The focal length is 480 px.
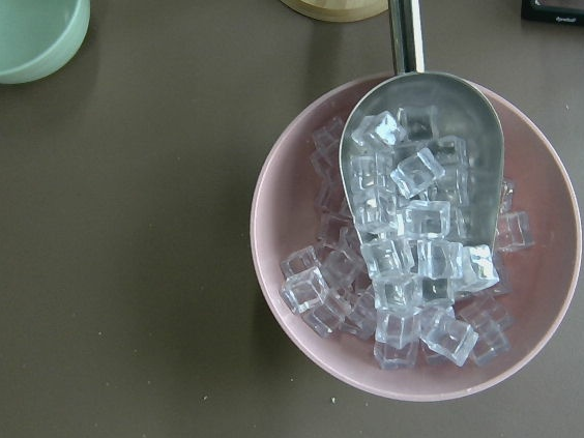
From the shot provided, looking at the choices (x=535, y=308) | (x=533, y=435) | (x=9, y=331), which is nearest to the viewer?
(x=535, y=308)

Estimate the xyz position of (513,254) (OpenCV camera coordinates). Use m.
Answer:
(0.157, 0.025, 0.339)

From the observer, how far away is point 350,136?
0.983 feet

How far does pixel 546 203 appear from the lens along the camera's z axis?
0.312m

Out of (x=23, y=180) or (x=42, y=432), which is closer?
(x=42, y=432)

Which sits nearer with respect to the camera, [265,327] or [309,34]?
[265,327]

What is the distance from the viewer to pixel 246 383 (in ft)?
1.219

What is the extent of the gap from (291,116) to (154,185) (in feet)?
0.418

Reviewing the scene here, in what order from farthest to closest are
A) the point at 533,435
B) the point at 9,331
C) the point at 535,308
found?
the point at 9,331 > the point at 533,435 > the point at 535,308

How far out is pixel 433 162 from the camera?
0.292 meters

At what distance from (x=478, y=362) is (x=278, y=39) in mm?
299

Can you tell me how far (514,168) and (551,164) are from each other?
0.031 meters

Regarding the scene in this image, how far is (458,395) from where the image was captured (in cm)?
27.5

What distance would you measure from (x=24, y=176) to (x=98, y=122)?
0.076 m

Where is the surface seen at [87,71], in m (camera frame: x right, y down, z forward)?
(-0.176, -0.127, 0.413)

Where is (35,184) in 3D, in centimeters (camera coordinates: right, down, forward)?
(-21.3, -2.8, 40.0)

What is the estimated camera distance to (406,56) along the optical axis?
290mm

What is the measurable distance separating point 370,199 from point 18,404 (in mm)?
314

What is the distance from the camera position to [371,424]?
365 millimetres

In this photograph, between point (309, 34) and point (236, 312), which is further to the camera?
point (309, 34)

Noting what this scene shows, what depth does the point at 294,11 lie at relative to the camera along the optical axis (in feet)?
1.362

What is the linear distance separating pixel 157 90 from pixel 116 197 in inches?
3.83

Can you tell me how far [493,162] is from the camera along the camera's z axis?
292mm
